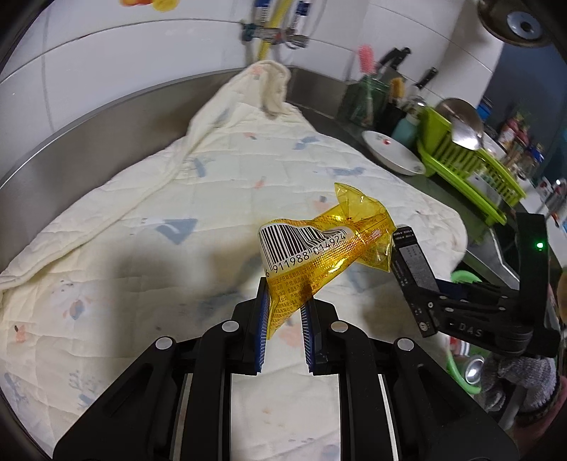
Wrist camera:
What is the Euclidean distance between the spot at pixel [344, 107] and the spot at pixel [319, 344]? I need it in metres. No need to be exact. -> 0.68
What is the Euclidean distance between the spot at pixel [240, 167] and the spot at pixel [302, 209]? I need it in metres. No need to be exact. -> 0.11
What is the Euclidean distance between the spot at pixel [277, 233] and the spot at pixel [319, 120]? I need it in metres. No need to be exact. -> 0.54
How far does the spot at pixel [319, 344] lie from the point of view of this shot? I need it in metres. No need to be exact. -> 0.07
